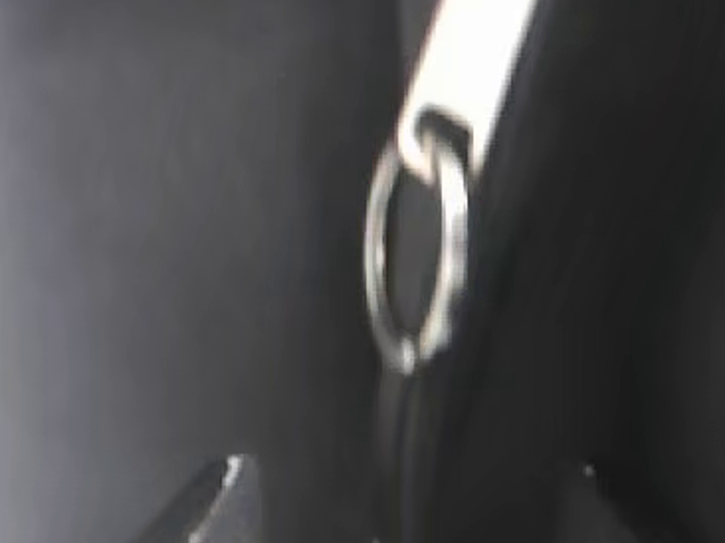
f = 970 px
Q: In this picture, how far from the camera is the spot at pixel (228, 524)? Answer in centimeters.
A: 10.0 cm
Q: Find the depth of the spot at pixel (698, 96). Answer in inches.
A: 3.9 in
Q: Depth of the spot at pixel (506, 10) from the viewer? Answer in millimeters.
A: 88 mm
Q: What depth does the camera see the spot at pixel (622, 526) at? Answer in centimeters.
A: 9.7 cm
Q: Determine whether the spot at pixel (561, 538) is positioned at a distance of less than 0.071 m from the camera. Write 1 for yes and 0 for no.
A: 0
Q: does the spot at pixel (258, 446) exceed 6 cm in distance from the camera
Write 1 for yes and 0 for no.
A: 1
